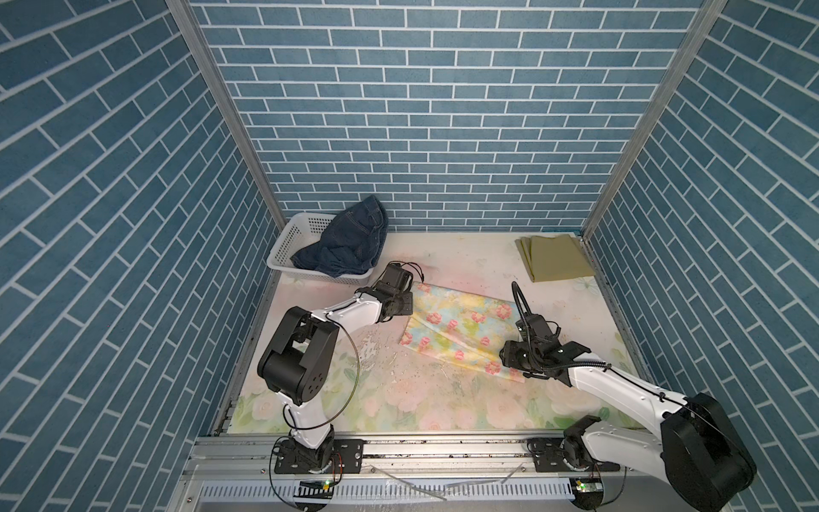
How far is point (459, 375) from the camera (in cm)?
88.1
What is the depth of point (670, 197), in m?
0.86
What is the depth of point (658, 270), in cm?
89.8
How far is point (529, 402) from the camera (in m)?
0.84
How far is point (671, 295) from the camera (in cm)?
85.4
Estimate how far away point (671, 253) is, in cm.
85.3
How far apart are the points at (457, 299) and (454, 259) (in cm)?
19.1
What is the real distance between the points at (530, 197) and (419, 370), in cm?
72.7
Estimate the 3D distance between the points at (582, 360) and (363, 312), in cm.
43.6
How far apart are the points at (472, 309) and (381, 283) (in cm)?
36.0
